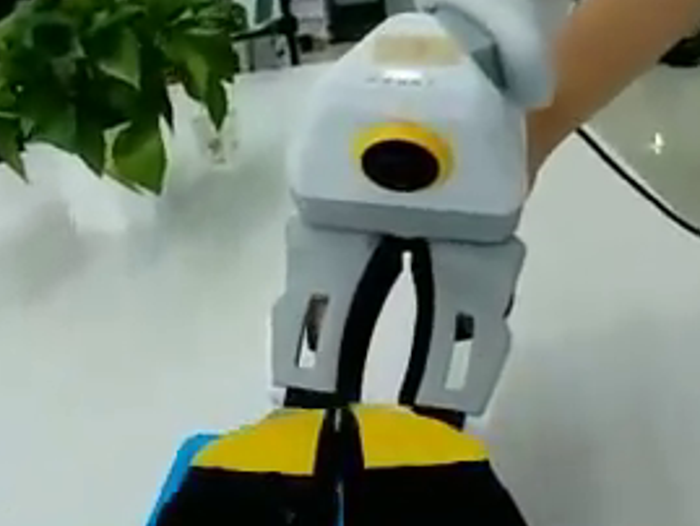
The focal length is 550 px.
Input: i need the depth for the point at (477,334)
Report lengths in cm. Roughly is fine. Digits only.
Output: 17
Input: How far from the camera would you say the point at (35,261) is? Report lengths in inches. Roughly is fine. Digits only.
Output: 22
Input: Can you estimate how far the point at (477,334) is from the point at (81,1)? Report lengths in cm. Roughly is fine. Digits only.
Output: 55
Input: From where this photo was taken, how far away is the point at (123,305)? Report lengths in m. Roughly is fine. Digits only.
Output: 0.47
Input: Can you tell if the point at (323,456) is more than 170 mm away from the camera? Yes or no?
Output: No
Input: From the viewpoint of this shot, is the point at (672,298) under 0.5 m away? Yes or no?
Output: Yes
